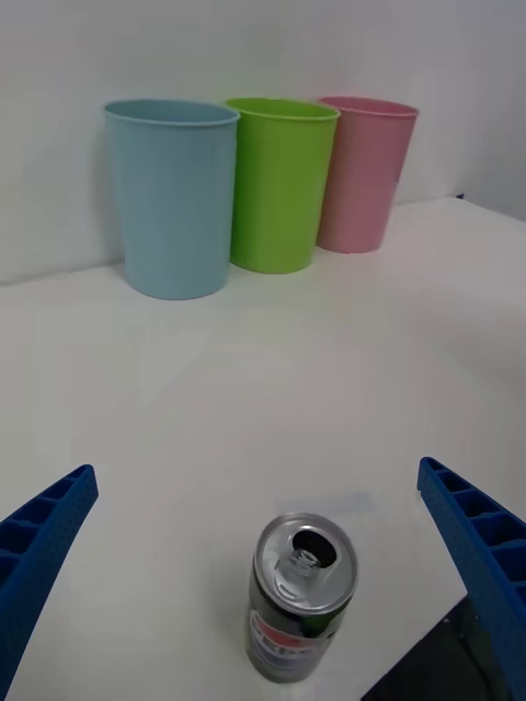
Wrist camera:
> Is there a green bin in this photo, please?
Yes, there is a bright green bin in the photo.
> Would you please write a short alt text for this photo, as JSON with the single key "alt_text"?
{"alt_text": "An opened drink can on a white surface between blue gripper fingers, with light blue, green and pink bins against a wall behind it."}
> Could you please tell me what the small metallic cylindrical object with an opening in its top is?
It is an opened drink can.
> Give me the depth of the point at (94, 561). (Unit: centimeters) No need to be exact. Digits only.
31
